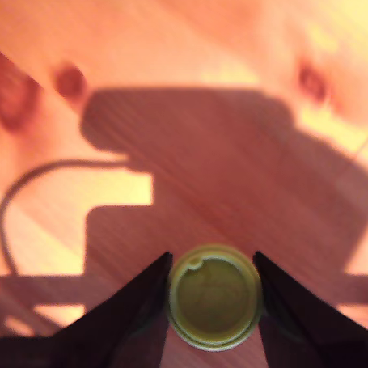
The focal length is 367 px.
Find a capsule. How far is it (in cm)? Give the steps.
Pixel: (211, 297)
Opposite edges: (214, 245), (214, 351)
Apparent span = 351 − 245 = 106 px
Physical span ≈ 3.1 cm
Distance = focal length × physical span ÷ apparent span = 367 × 3.1 ÷ 106 = 10.7 cm
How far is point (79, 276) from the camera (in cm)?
15.8
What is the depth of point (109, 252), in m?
0.158
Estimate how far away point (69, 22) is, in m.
0.163
